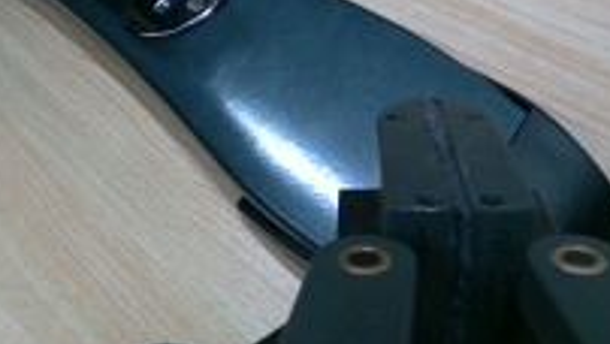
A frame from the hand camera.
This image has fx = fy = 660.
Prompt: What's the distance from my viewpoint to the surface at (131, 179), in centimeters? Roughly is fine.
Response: Its depth is about 15 centimeters.

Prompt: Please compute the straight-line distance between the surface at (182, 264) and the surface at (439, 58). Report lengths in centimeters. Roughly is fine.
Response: 7 centimeters

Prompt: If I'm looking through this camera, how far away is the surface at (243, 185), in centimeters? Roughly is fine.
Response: I'd estimate 12 centimeters.

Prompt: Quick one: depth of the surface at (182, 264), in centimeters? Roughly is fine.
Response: The camera is 14 centimeters from the surface at (182, 264).

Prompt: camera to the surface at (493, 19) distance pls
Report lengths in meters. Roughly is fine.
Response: Its depth is about 0.15 meters.

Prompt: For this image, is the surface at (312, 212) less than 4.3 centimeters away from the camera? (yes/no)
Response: no

